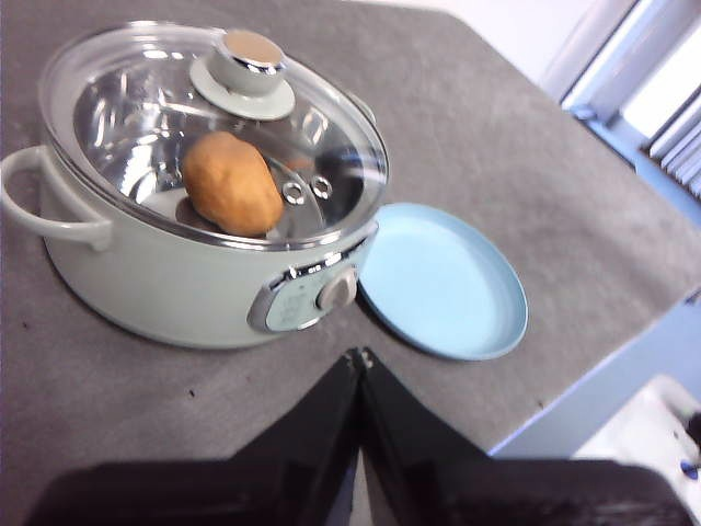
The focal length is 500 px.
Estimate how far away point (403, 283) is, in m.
0.505
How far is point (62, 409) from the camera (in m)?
0.324
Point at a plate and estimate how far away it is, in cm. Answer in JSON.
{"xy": [436, 282], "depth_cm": 52.5}
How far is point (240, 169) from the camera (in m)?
0.368
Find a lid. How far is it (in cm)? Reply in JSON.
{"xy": [129, 93], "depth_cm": 36.2}
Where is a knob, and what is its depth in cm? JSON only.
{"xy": [340, 290], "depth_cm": 35.0}
